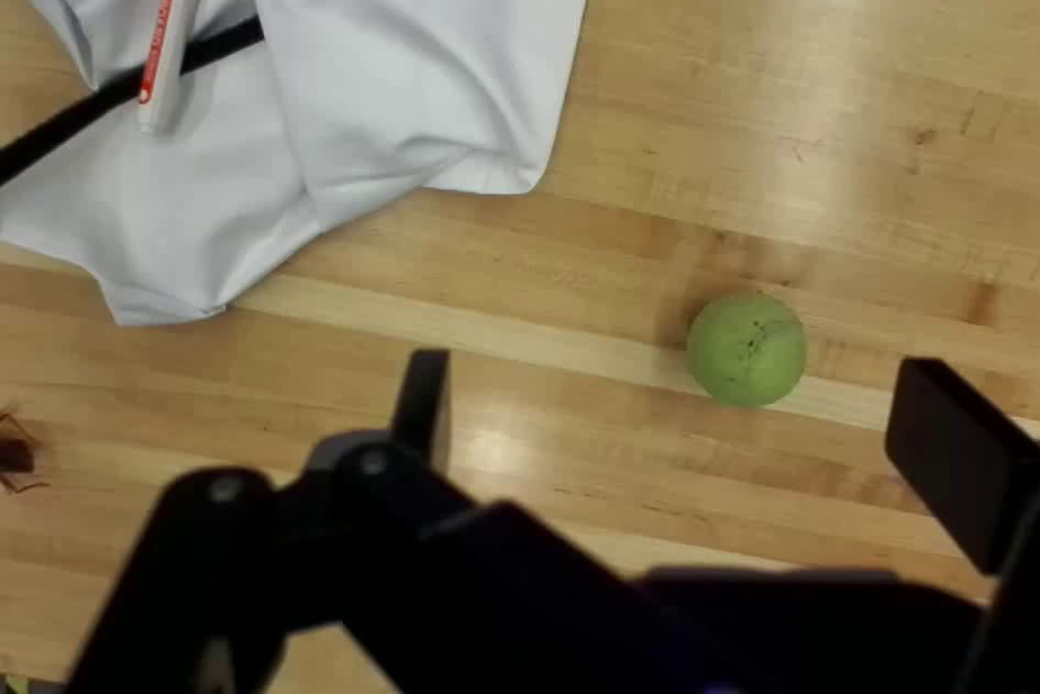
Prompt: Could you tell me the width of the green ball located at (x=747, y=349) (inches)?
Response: Around 2.6 inches across.

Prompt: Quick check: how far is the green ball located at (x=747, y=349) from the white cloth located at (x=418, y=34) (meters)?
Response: About 0.237 meters.

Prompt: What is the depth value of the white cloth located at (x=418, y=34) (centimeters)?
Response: 40.4 centimeters from the camera.

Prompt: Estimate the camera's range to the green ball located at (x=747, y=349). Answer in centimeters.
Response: Maybe 43.4 centimeters.

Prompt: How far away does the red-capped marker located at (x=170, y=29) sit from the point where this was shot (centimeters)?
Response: The red-capped marker located at (x=170, y=29) sits about 40.1 centimeters away.

